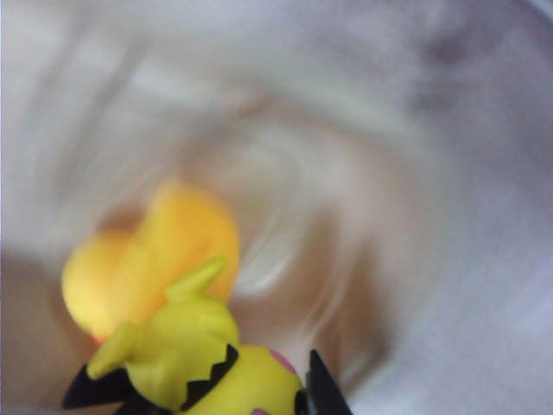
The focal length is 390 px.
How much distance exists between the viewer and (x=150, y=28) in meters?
0.170

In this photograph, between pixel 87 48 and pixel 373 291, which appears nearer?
pixel 373 291

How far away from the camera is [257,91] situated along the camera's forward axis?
0.158 m

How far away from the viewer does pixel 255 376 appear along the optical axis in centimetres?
8.2

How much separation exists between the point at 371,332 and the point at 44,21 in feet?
0.647

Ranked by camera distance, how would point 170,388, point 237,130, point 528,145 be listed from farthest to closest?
point 237,130 → point 528,145 → point 170,388

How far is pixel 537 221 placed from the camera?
0.135m

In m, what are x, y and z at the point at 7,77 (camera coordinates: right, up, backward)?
(-0.129, 0.060, -0.184)

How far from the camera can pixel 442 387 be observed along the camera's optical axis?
0.138 metres

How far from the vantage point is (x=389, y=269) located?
0.144 m

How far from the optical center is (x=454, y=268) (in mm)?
140

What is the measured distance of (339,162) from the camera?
15.0cm

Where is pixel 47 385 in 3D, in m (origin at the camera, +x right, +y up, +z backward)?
(-0.100, -0.077, -0.169)

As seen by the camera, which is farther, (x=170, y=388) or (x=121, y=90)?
(x=121, y=90)

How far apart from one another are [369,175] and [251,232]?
51mm

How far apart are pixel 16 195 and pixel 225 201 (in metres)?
0.100

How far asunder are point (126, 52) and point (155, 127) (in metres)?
0.037

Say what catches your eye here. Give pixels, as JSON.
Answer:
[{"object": "yellow duck", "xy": [160, 251]}]
